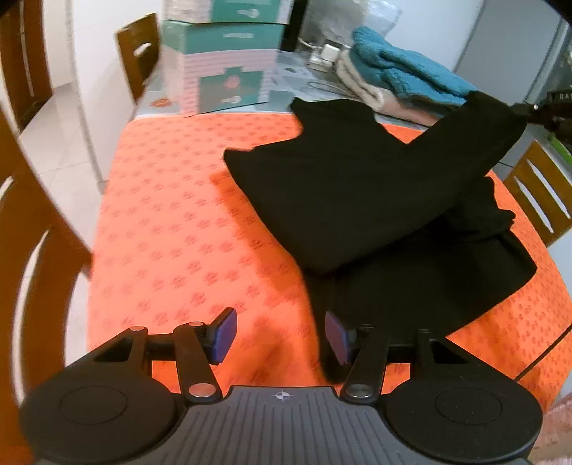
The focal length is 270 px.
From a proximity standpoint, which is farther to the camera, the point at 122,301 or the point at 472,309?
the point at 472,309

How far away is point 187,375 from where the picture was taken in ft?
0.217

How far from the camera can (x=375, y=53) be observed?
408 mm

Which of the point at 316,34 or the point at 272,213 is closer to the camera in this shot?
the point at 272,213

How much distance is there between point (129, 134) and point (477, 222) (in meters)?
0.515

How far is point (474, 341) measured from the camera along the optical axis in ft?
0.743

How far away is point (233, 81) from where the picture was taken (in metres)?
0.354

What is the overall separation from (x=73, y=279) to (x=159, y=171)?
0.922 feet

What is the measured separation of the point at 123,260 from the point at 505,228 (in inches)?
20.73

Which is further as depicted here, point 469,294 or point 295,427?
point 469,294

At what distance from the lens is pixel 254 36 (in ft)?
0.995

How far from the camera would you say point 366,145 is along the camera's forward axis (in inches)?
15.27

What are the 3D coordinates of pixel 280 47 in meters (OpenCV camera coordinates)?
(-0.006, -0.672, 0.709)

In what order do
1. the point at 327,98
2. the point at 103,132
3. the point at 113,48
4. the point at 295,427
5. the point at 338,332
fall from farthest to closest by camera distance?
the point at 103,132
the point at 113,48
the point at 327,98
the point at 338,332
the point at 295,427

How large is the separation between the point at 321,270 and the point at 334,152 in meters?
0.205

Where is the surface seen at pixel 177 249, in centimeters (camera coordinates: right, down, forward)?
(-9.3, 0.0, 22.7)

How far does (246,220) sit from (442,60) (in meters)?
1.576

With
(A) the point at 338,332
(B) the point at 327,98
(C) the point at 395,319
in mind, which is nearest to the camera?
(A) the point at 338,332

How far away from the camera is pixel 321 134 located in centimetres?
37.5

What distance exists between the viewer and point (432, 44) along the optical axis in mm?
918

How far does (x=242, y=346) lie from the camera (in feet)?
0.628

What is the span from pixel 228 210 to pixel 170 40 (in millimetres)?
297

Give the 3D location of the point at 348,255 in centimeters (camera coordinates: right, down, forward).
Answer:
(5.6, 0.5, 22.2)
